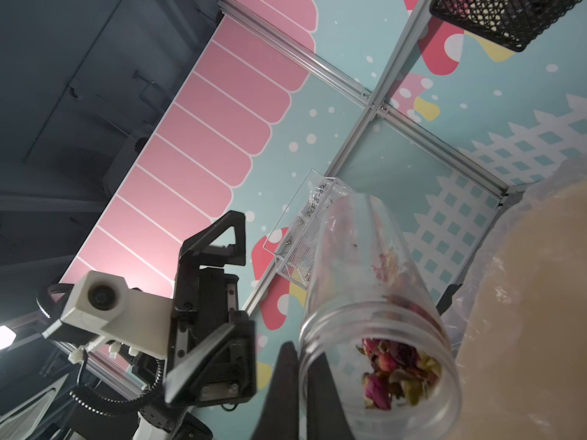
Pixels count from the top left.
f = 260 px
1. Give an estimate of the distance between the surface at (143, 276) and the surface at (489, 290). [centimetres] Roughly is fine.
86cm
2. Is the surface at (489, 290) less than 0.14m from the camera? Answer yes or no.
no
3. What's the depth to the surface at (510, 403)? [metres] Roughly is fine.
0.15m
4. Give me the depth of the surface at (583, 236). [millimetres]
155mm
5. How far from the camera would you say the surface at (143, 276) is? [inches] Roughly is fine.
32in
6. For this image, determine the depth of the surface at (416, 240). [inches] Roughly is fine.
29in
